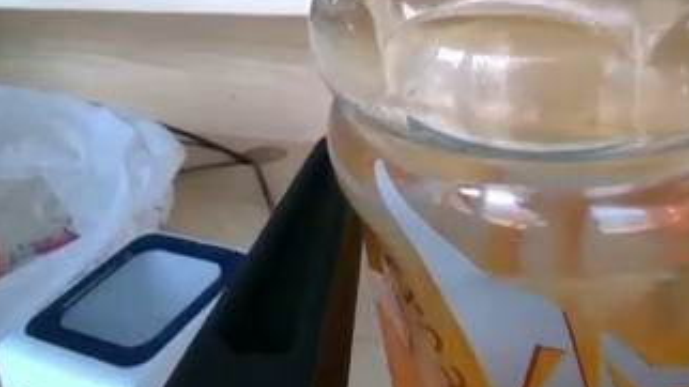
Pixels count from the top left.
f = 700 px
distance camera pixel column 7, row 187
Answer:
around 650 millimeters
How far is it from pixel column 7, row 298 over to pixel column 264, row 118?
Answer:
around 350 millimeters
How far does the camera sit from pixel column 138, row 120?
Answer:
around 635 millimeters
